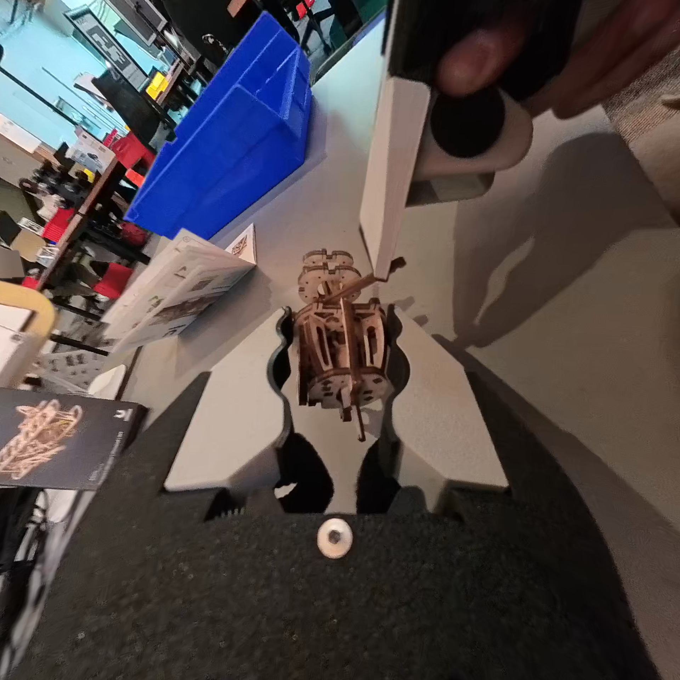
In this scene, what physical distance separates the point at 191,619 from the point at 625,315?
0.164 meters

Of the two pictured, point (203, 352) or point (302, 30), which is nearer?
point (203, 352)

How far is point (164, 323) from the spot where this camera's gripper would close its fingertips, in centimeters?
26.3

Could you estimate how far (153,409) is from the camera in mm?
349

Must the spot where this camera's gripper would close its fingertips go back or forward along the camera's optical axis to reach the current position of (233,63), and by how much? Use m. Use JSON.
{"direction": "forward", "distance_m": 0.277}

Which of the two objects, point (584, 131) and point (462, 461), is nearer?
point (462, 461)

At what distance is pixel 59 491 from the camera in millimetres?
421

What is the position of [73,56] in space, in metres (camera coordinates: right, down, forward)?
(-4.543, -4.827, 4.864)

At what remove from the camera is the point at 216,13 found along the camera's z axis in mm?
1221

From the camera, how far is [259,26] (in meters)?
0.393

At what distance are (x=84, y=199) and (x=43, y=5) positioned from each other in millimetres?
5860

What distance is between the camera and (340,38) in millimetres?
1698

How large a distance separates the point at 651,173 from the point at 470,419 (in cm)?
17.7

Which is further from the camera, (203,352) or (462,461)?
(203,352)

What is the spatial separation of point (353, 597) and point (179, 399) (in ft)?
0.216

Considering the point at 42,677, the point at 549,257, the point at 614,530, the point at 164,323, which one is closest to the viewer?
the point at 42,677

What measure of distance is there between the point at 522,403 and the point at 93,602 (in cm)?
14.4

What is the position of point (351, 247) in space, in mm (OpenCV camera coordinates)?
(10, -79, 241)

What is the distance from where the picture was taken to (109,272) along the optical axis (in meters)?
3.739

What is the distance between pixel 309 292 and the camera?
153 mm

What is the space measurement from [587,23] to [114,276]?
4.869 m

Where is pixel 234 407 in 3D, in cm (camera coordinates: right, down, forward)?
(-3.0, 1.9, 8.0)

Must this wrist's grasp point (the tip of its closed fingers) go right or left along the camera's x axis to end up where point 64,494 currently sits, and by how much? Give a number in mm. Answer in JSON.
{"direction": "left", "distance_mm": 390}

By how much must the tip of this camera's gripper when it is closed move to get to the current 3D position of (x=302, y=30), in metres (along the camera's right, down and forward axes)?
(-0.381, -3.110, 2.729)

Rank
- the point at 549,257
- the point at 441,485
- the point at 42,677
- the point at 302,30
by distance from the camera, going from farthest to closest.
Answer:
1. the point at 302,30
2. the point at 549,257
3. the point at 441,485
4. the point at 42,677

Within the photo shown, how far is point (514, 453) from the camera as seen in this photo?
6.8 centimetres

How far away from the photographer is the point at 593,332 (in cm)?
12.0
